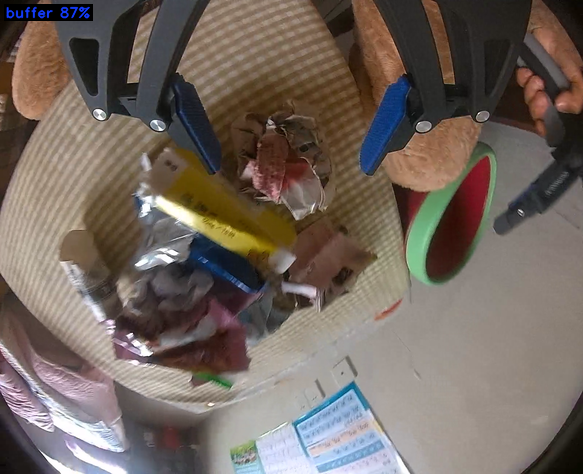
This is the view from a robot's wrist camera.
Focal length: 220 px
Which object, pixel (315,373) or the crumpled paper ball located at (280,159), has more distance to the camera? pixel (315,373)
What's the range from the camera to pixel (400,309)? approx. 36.6 centimeters
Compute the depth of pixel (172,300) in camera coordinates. approx. 14.6 centimeters
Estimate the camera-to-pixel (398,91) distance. approx. 6.3 centimeters
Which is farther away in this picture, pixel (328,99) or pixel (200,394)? pixel (200,394)
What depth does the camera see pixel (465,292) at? approx. 45.0 centimeters
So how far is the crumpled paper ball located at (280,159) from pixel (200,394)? approx. 42.5 centimeters
